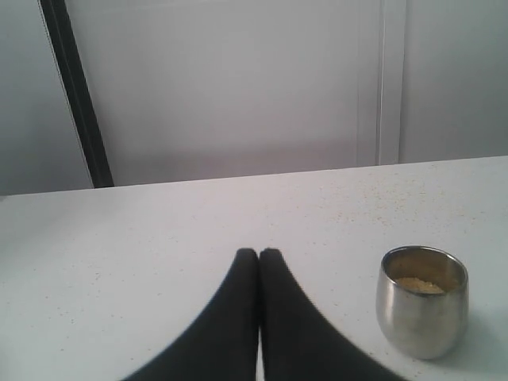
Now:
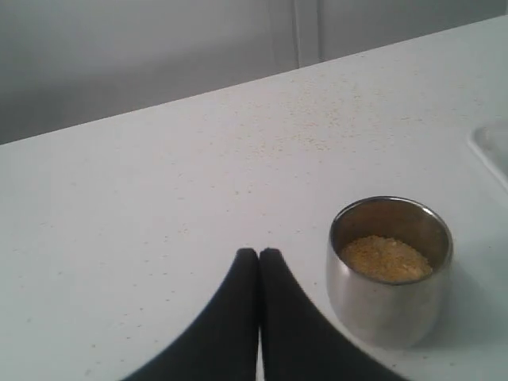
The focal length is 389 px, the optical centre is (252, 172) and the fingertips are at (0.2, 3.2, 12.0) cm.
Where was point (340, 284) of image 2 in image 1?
[388, 303]
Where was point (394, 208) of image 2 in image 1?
[429, 257]
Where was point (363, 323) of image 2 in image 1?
[399, 329]
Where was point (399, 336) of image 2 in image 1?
[424, 343]
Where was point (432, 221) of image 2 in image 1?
[454, 264]
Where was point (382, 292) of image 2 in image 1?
[412, 299]
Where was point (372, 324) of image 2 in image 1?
[405, 329]
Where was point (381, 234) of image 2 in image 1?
[422, 278]
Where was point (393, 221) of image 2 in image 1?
[430, 268]
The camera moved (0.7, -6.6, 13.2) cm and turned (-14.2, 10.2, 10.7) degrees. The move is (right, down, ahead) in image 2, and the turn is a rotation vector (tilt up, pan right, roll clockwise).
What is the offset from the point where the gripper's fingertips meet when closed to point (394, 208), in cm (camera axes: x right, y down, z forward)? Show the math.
Match in image 1: (429, 257)
Lens distortion: small
Without the rotation = (429, 257) rotated by (14.2, -10.2, -10.7) degrees = (352, 132)
Disparity in y = 132 − 208 = -76 px
Pixels from centre = 132 − 172 = -40 px
Depth = (focal length × move down − pixels from centre × move ahead) / disparity = (389 × (-6.6) − (-40) × 13.2) / (-76) = (-2567.4 − (-528)) / (-76) = -2039.4 / (-76) = 26.8 cm
Right of the camera ≈ 9.6 cm
Down from the camera ≈ 2.4 cm
Offset = (right, down, depth) − fingertips = (9.6, 2.4, 26.8) − (0.2, 3.2, 12.0) = (9.4, -0.8, 14.8) cm
Between the fingers? no
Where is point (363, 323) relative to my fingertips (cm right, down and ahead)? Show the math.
Match in image 1: (399, 329)
Lens distortion: small
Without the rotation = (399, 329) rotated by (14.2, -10.2, -10.7) degrees = (333, 200)
Disparity in y = 200 − 323 = -123 px
Pixels from centre = 200 − 172 = 28 px
Depth = (focal length × move down − pixels from centre × move ahead) / disparity = (389 × (-6.6) − 28 × 13.2) / (-123) = (-2567.4 − 369.6) / (-123) = -2937 / (-123) = 23.9 cm
Right of the camera ≈ 6.7 cm
Down from the camera ≈ 9.1 cm
Offset = (right, down, depth) − fingertips = (6.7, 9.1, 23.9) − (0.2, 3.2, 12.0) = (6.5, 5.9, 11.9) cm
Between the fingers? no
